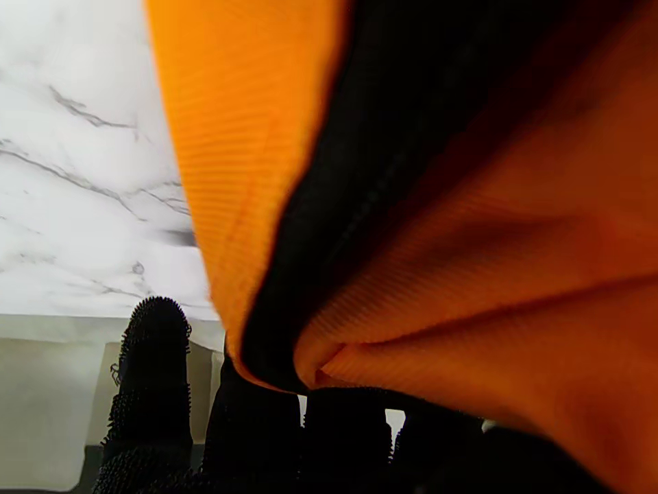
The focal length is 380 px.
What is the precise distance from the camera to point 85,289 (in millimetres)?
207

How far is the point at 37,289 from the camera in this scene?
20.4 centimetres

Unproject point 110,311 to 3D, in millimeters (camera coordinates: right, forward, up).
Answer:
(-149, 252, -44)

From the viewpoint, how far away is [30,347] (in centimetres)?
40.3

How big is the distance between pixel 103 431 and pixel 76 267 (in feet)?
1.02

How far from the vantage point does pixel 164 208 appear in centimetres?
12.8

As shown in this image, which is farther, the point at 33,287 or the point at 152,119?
the point at 33,287

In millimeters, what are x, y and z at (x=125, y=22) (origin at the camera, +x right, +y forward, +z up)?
(-37, 67, 40)

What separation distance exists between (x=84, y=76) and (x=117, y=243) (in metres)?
0.09

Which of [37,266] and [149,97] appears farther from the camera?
[37,266]

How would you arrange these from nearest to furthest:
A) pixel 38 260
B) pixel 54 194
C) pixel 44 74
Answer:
pixel 44 74, pixel 54 194, pixel 38 260

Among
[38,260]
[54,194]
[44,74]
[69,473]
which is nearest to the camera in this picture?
[44,74]

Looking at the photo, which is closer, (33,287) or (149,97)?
(149,97)

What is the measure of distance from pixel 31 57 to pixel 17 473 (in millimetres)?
446

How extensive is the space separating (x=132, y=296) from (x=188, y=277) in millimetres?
53

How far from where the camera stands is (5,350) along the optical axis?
394mm

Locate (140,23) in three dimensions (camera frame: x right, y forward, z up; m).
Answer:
(-0.034, 0.067, 0.040)

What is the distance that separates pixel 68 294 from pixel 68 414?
0.26 metres

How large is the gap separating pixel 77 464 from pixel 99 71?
0.44m

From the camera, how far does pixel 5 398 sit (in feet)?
1.23

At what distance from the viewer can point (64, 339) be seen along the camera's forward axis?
41.6 centimetres

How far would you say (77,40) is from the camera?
0.228 ft

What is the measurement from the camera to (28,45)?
70 millimetres
